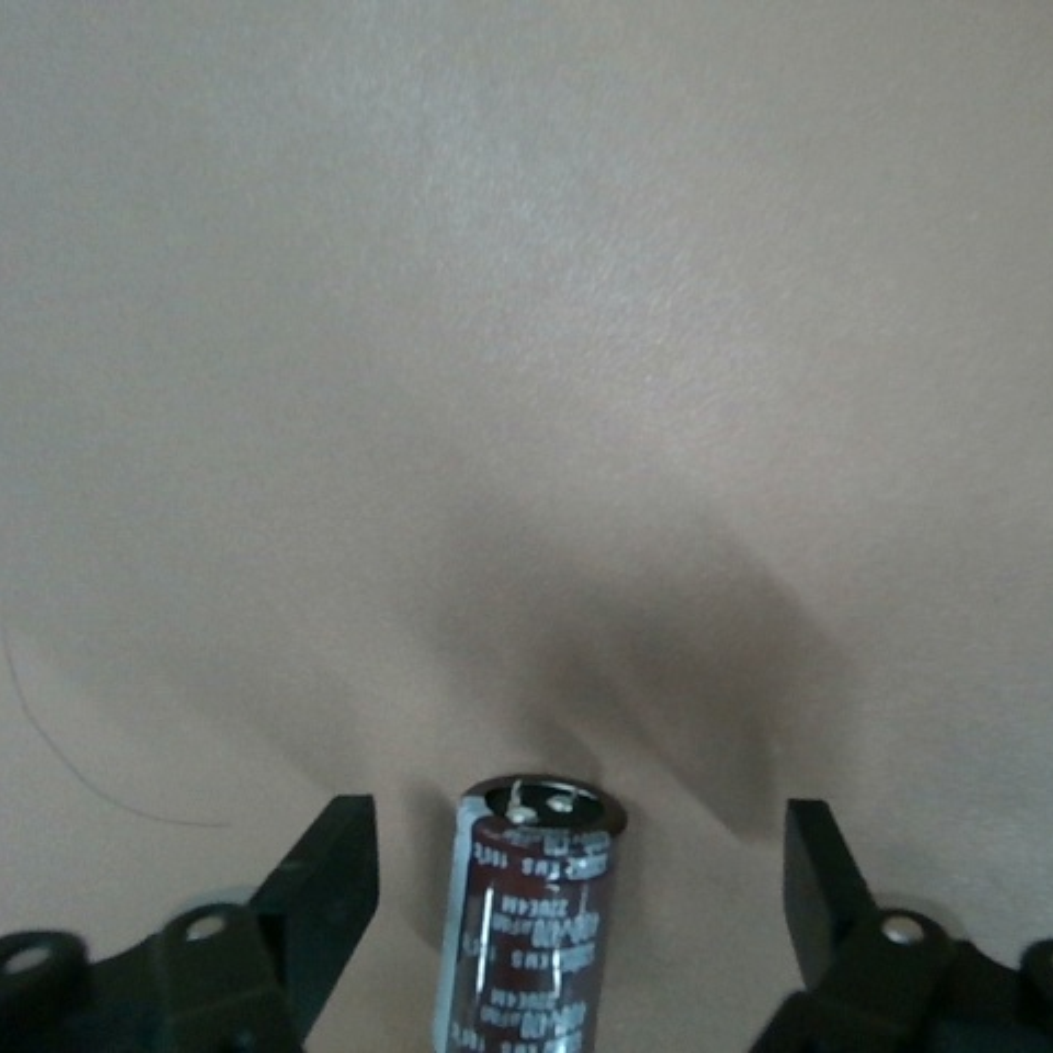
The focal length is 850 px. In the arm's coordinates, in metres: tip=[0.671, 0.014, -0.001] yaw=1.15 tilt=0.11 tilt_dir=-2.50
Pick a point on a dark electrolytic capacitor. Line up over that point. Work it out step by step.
Dark electrolytic capacitor: pixel (538, 922)
Where the gripper would land: (578, 857)
Offset right in the image ≈ -0.003 m
Offset up in the image ≈ -0.003 m
Image right, in the arm's axes = (cos(yaw), sin(yaw)) = (cos(1.15), sin(1.15)) = (0.408, 0.913)
Image up, in the arm's axes = (-sin(yaw), cos(yaw)) = (-0.913, 0.408)
Move = offset right × image right + offset up × image up = -0.003 × (0.408, 0.913) + (-0.003) × (-0.913, 0.408) = (0.002, -0.004) m
Target = tip + move = (0.671, 0.014) + (0.002, -0.004) = (0.673, 0.010) m
Length of the move = √(0.002² + (-0.004)²) = 0.004 m
Lined up before moving (within 0.02 m)? 0.004 < 0.02, so yes
